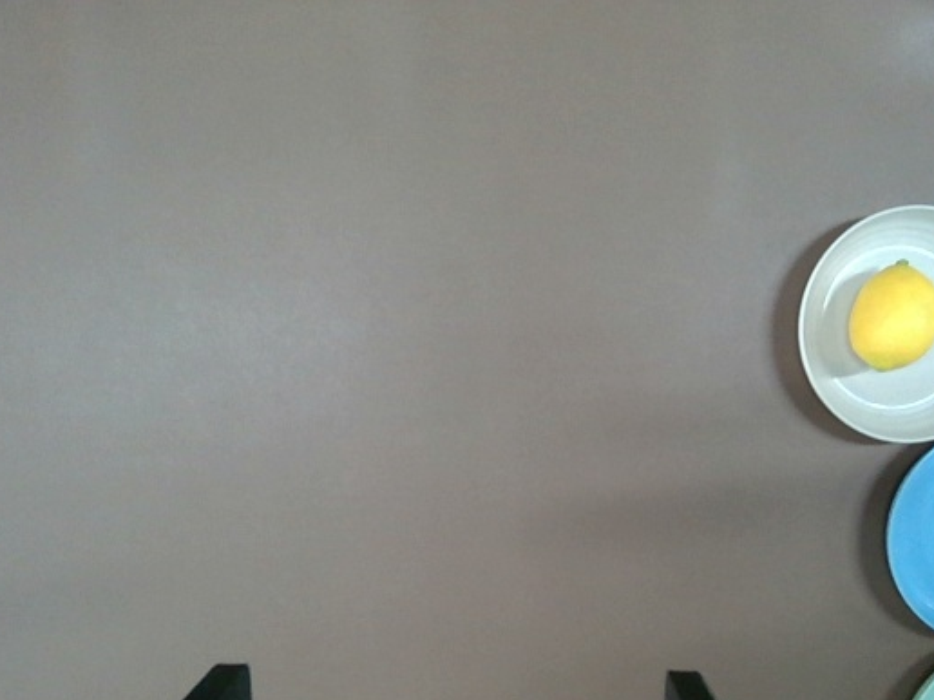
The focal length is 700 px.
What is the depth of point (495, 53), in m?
0.569
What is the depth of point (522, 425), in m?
0.600
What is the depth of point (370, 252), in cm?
57.9
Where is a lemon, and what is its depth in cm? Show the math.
Position in the image: (893, 324)
Endpoints: (864, 287), (926, 350)
Size in pixels = √((926 − 864)² + (350 − 287)²) = 88 px
Physical size ≈ 6.9 cm
Distance = focal length × physical size / size in pixels = 700 × 6.9 / 88 = 54.9 cm
